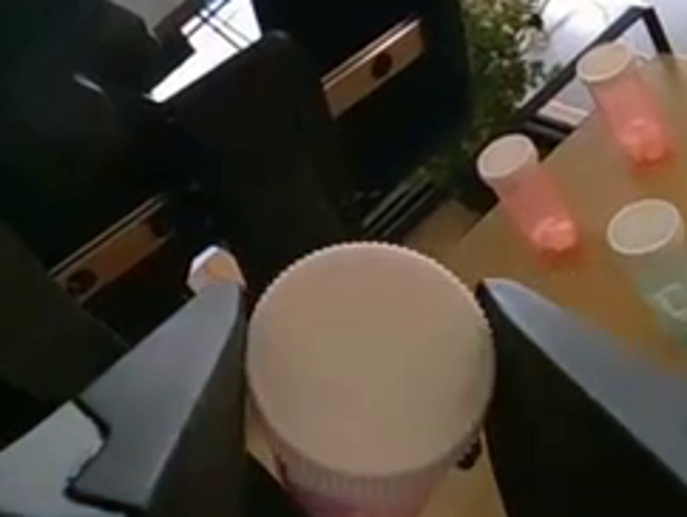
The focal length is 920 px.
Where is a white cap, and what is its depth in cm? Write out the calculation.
Pixel: (367, 342)
Edge pixels: (370, 245), (370, 475)
Size in the image = 475 − 245 = 230 px
Actual size ≈ 2.4 cm
Distance from the camera = focal length × actual size / size in the image = 920 × 2.4 / 230 = 9.6 cm
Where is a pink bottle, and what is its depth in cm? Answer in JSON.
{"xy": [620, 89], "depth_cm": 41.9}
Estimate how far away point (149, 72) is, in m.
0.186
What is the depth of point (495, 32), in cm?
60.9
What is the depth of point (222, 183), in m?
0.181
